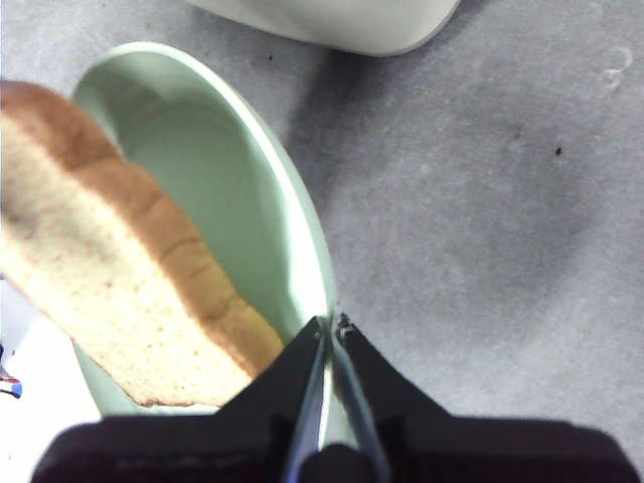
Find the depth of point <58, 268>. Report lengths in cm. Answer in a sentence. -> Along the camera's viewing axis, point <58, 268> is 17.8 centimeters out.
Please report the distance between the lens and point <12, 450>. Report lengths in cm. Answer in a sentence. -> The range from the camera to point <12, 450> is 47.3 centimeters.
Between point <558, 49> and point <96, 328>, what's closest to the camera? Answer in a sentence. -> In this photo, of point <558, 49> and point <96, 328>, the one closer to the camera is point <96, 328>.
Which one is more distant from the lens: point <534, 184> or point <298, 142>? Answer in a sentence. -> Checking point <534, 184> against point <298, 142>, the farther from the camera turns out to be point <298, 142>.
Depth to point <26, 288>, please. Report lengths in cm. Answer in a sentence. -> From the viewpoint of this photo, point <26, 288> is 18.9 centimeters away.
